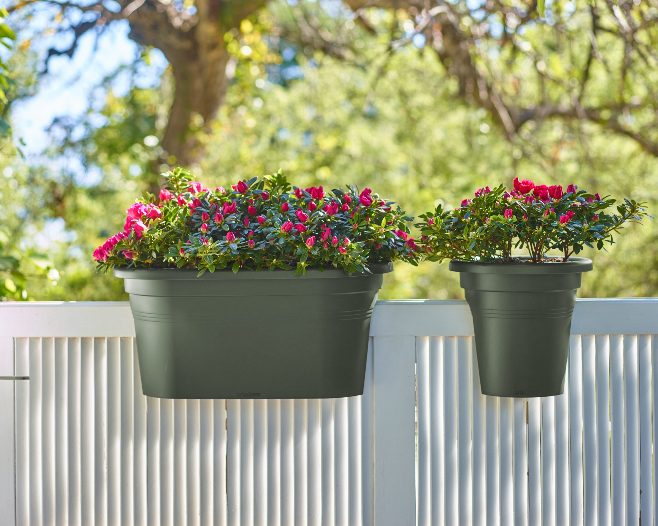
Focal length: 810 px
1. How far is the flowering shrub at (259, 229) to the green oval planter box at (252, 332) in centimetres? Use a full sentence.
Going straight from the flowering shrub at (259, 229) to the green oval planter box at (252, 332) covers 18 cm.
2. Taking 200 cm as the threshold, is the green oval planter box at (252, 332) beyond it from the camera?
No
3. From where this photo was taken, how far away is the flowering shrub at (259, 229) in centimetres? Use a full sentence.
The flowering shrub at (259, 229) has a depth from the camera of 135 cm.
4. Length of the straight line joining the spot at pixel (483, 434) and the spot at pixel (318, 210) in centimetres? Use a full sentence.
Between the spot at pixel (483, 434) and the spot at pixel (318, 210), the distance is 51 cm.
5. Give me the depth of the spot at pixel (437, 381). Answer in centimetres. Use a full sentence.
The range from the camera to the spot at pixel (437, 381) is 149 cm.
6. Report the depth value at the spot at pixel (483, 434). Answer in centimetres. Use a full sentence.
The photo places the spot at pixel (483, 434) at a depth of 149 cm.
